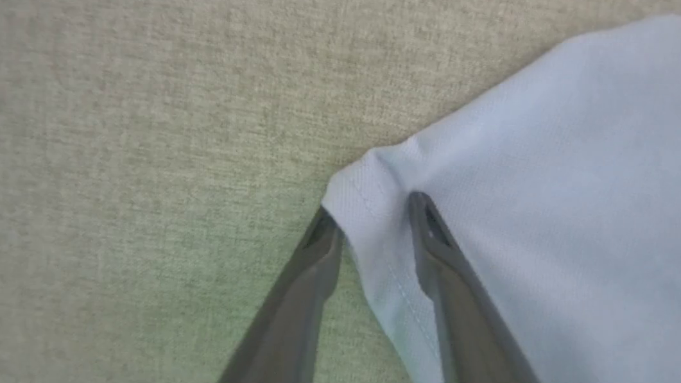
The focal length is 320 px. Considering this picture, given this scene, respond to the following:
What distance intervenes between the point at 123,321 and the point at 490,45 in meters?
0.149

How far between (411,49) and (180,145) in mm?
75

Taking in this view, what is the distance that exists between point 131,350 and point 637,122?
0.627ft

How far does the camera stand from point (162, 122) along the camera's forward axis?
96 mm

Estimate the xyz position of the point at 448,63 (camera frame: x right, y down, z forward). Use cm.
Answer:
(3.2, -3.8, 8.8)

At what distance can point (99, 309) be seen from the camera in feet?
0.364

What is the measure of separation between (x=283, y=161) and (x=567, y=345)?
0.117 metres

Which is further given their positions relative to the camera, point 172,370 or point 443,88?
point 172,370

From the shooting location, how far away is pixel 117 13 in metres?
0.092

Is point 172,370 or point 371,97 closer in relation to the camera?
point 371,97

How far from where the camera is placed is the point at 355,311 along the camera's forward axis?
0.351ft

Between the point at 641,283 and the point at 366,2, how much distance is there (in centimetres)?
13.8

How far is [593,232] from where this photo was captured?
3.99 inches

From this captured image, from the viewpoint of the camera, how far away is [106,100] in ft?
0.316

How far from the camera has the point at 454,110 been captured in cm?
9.1

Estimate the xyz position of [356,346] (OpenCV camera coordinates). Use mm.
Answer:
(6, 53, 109)

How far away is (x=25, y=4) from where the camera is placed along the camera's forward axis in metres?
0.093

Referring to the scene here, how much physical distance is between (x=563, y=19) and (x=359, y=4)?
6.1cm

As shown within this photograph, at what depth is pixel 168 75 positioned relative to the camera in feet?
0.308

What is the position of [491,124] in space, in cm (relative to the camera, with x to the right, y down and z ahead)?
(4.7, -2.1, 9.2)

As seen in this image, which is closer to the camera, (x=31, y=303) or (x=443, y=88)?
(x=443, y=88)
